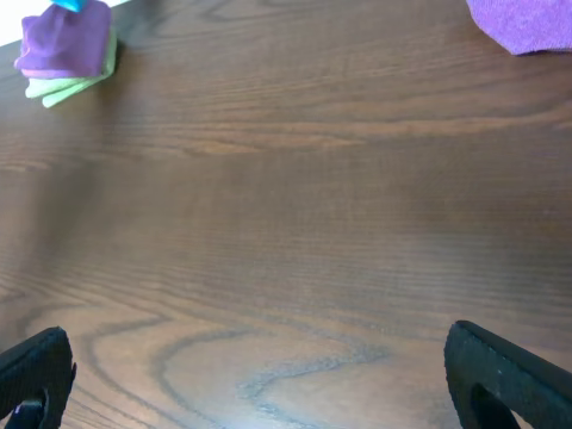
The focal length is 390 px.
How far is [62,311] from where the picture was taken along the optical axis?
0.409 metres

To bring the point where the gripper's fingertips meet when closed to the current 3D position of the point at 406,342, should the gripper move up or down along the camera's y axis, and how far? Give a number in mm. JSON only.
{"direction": "down", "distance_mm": 55}

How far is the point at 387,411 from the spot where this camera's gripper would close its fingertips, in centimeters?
21.0

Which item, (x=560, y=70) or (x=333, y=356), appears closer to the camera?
(x=333, y=356)

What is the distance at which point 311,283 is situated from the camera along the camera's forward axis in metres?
0.321

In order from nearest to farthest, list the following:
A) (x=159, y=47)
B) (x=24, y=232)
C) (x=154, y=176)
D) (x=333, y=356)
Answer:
1. (x=333, y=356)
2. (x=154, y=176)
3. (x=24, y=232)
4. (x=159, y=47)

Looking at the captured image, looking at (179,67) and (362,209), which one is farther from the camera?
(179,67)

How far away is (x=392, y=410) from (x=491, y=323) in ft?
0.285

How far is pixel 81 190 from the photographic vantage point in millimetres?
487

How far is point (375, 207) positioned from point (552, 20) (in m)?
0.191

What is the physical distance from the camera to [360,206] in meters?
0.335

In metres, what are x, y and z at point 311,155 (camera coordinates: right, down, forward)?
(0.024, -0.057, 0.376)

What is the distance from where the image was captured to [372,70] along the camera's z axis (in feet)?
1.288

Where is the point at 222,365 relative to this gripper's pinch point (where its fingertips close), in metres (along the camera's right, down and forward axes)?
(-0.044, 0.091, 0.224)

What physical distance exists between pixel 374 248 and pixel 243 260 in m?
0.116

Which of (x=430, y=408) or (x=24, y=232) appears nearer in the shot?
(x=430, y=408)

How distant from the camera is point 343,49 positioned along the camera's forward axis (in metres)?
0.420

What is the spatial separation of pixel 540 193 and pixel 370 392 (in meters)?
0.185

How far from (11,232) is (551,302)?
605 mm

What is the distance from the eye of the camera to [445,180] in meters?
0.319

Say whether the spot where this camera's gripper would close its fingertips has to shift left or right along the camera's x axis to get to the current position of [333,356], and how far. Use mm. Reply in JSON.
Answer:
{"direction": "right", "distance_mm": 43}

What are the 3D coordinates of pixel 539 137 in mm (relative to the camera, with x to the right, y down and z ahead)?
(189, -58, 307)

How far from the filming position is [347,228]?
13.01 inches

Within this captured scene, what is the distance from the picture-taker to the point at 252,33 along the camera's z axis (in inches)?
19.28

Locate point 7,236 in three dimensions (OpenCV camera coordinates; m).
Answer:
(-0.390, 0.031, 0.505)

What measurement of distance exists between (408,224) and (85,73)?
51.5cm

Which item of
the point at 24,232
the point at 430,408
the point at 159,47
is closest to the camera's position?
the point at 430,408
